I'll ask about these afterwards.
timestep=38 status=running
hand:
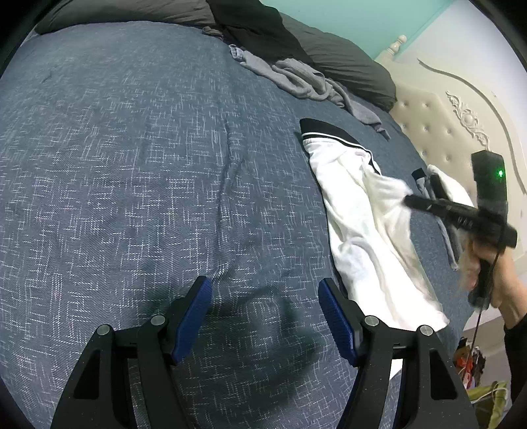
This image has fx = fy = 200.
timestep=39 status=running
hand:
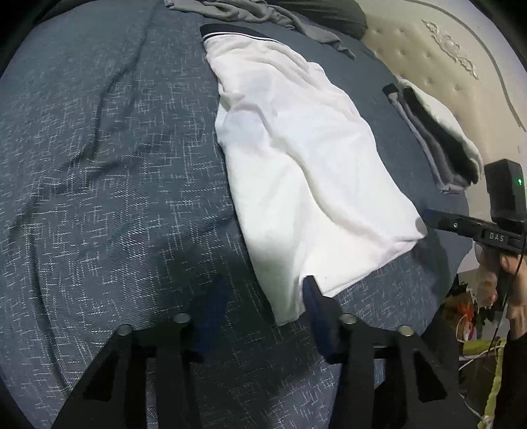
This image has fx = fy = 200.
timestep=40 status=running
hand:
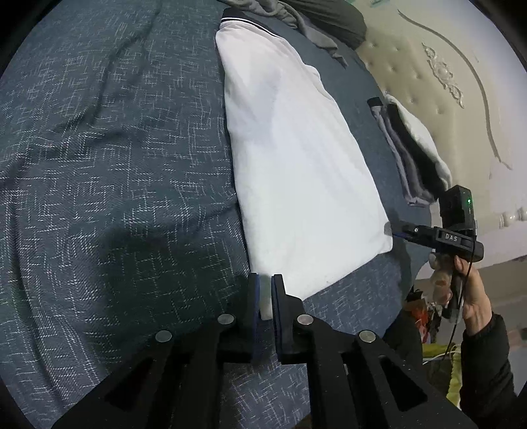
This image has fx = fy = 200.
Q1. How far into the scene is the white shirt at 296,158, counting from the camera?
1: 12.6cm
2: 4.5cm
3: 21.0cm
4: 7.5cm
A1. 3: 21.0cm

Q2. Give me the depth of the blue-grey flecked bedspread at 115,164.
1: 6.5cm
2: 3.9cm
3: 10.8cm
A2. 3: 10.8cm

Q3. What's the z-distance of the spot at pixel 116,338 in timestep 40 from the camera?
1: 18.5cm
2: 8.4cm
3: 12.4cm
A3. 2: 8.4cm

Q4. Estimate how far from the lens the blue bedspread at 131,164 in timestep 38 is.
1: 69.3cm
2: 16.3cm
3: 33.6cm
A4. 2: 16.3cm

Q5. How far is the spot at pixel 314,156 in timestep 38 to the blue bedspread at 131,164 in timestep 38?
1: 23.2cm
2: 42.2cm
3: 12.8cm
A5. 1: 23.2cm

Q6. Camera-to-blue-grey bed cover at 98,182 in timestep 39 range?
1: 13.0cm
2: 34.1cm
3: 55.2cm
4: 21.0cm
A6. 1: 13.0cm

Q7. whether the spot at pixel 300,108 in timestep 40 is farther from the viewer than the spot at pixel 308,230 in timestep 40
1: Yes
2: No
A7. 1: Yes

